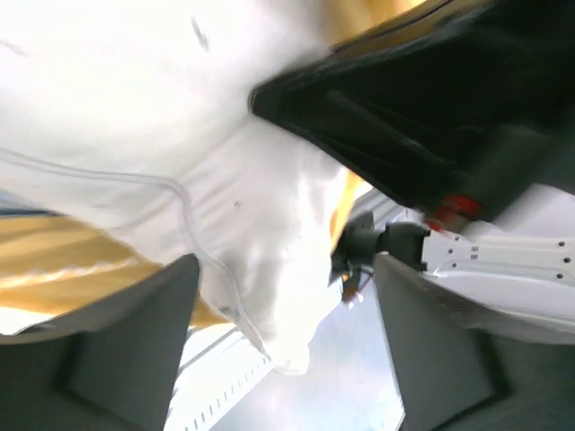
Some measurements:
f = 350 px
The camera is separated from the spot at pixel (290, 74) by 6 in.
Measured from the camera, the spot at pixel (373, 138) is 5 in away.
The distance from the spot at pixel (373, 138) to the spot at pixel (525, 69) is 2 in.
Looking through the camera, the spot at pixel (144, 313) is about 4 in away.
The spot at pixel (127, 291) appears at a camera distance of 4 in.
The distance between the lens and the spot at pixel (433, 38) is 4 in.
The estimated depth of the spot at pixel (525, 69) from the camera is 4 in.
